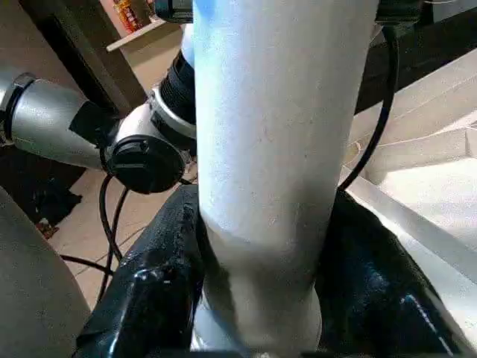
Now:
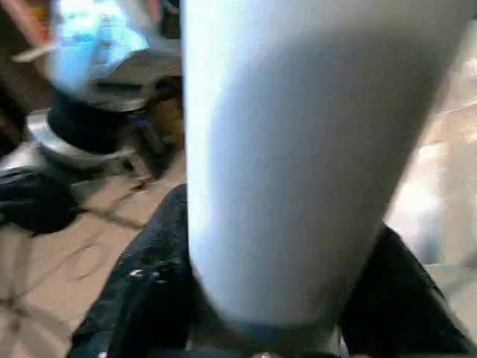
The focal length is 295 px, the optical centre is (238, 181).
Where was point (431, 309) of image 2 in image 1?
on the gripper
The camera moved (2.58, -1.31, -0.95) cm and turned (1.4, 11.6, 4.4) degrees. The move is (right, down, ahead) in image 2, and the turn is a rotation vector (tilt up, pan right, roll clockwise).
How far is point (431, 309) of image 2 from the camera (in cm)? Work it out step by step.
Same point in image 1: it moves with the camera, so can't triangulate
Depth by eye ≈ 5.8 cm
